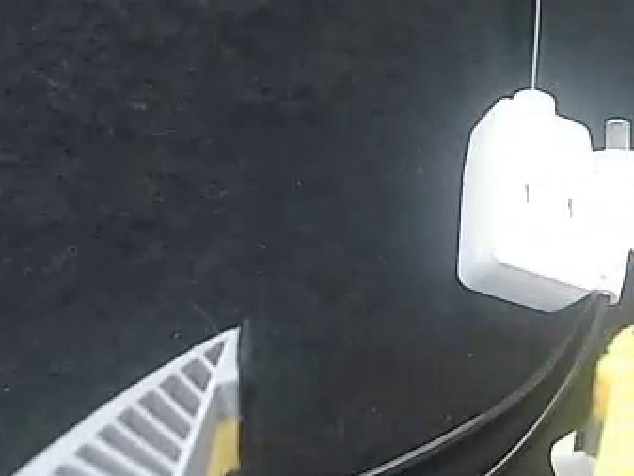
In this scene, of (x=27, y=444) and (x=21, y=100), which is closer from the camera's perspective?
(x=27, y=444)

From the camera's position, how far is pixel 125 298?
0.183m

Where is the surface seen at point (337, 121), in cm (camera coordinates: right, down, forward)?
(0.5, -3.0, 22.0)

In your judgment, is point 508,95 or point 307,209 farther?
point 508,95

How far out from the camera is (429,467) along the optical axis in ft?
0.629

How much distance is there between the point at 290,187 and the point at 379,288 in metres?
0.032

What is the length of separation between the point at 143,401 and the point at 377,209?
0.380 ft

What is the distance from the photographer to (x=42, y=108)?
0.193 metres

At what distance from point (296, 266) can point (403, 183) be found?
0.039 m

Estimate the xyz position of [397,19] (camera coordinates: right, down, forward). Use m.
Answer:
(0.023, -0.062, 0.241)

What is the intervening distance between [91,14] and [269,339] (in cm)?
9.0

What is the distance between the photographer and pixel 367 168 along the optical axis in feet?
0.712

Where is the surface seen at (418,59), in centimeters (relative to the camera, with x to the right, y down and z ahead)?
(2.9, -5.0, 23.8)

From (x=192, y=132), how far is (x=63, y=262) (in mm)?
45

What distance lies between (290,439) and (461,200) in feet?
0.259

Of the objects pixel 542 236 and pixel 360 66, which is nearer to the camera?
pixel 542 236

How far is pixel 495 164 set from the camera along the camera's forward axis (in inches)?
8.10

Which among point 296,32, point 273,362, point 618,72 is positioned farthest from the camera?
point 618,72

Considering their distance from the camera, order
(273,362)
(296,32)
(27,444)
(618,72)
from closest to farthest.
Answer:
(27,444) < (273,362) < (296,32) < (618,72)

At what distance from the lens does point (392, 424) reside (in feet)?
0.631

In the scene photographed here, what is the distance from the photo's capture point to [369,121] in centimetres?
22.3

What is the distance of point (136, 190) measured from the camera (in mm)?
193

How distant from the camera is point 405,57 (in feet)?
0.776
